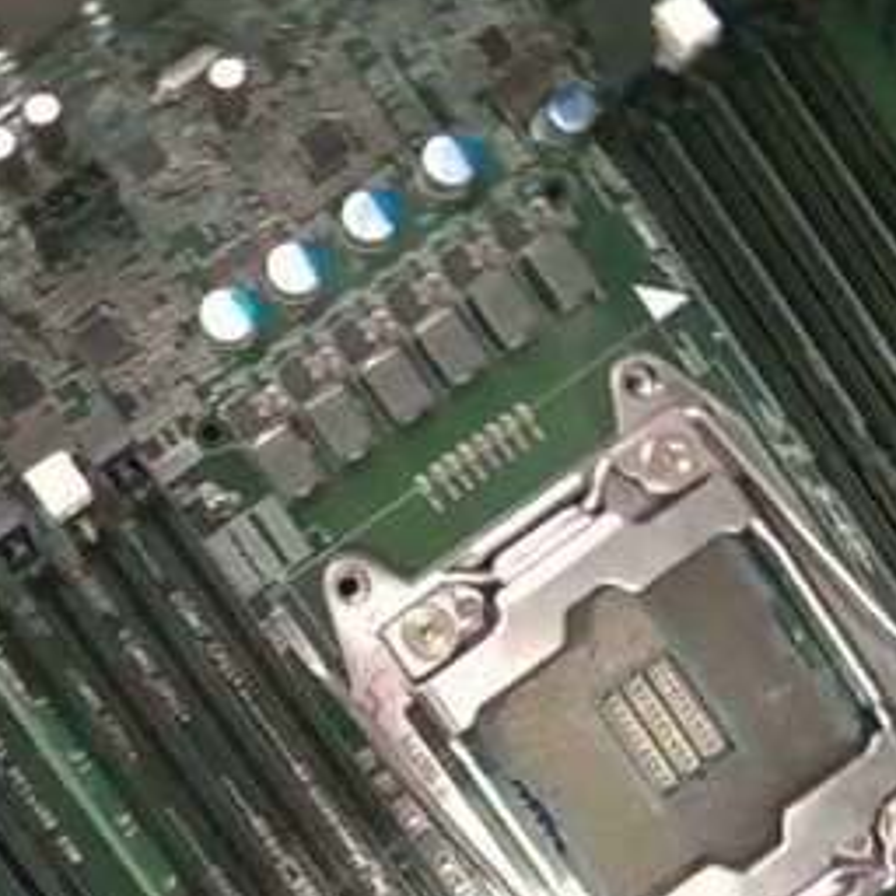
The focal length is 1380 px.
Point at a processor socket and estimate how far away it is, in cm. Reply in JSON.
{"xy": [691, 747], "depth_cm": 22.1}
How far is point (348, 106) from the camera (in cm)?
21.6
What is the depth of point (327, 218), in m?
0.217
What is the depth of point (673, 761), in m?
0.221
